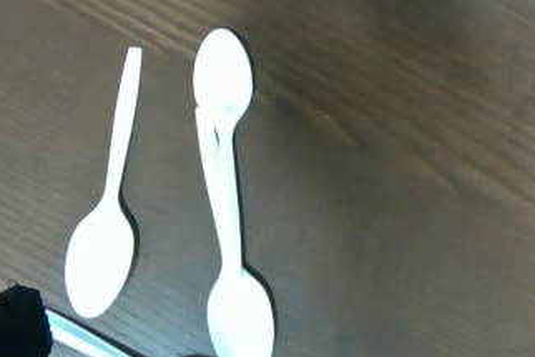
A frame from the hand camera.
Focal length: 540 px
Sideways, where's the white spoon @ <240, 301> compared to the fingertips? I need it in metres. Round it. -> left by 0.03m
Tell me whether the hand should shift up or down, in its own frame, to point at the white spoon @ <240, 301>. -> down
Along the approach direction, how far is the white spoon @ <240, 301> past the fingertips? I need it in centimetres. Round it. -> 17cm
